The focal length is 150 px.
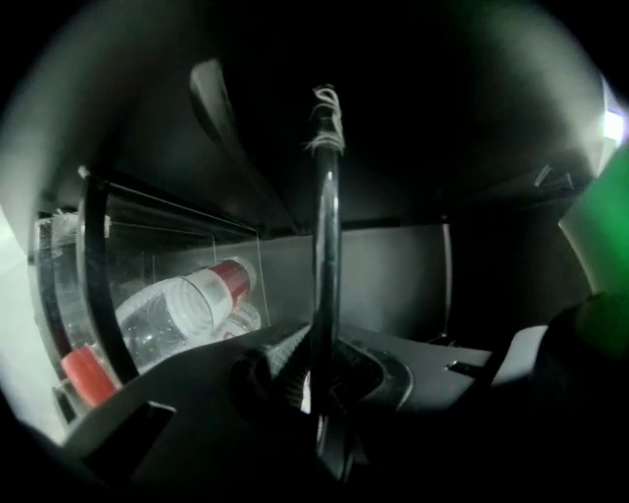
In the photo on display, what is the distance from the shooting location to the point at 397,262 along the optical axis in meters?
0.314

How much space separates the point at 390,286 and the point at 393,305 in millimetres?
47

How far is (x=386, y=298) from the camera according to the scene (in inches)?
12.42

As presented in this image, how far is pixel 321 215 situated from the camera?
0.076 meters

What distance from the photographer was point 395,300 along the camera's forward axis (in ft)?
1.030

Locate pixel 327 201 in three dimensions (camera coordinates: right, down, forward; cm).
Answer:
(0.7, -2.5, 7.5)

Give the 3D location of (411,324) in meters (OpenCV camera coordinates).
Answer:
(0.240, 0.187, 0.310)

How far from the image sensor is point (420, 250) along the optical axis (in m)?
0.310

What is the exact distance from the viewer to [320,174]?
2.94 inches

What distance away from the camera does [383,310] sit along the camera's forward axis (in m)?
0.316

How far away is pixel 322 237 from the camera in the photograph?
0.076m
